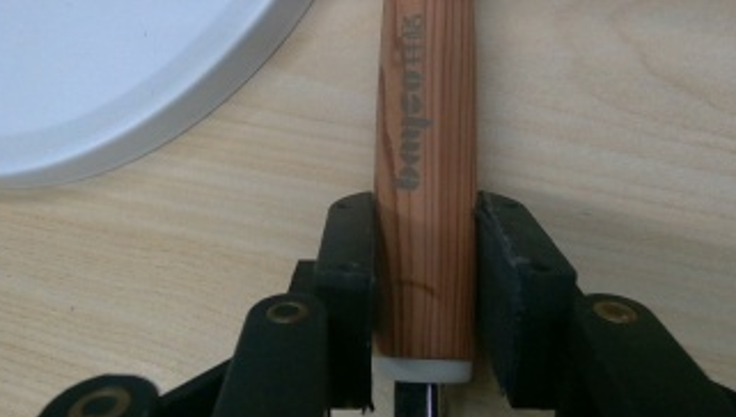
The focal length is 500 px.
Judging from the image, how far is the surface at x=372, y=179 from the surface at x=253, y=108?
around 3.9 cm
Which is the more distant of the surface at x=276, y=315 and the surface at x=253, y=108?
the surface at x=253, y=108
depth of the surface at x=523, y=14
around 11.8 cm
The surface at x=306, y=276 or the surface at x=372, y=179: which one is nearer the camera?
the surface at x=306, y=276
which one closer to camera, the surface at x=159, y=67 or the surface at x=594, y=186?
the surface at x=594, y=186
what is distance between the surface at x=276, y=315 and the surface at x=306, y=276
around 1.6 cm
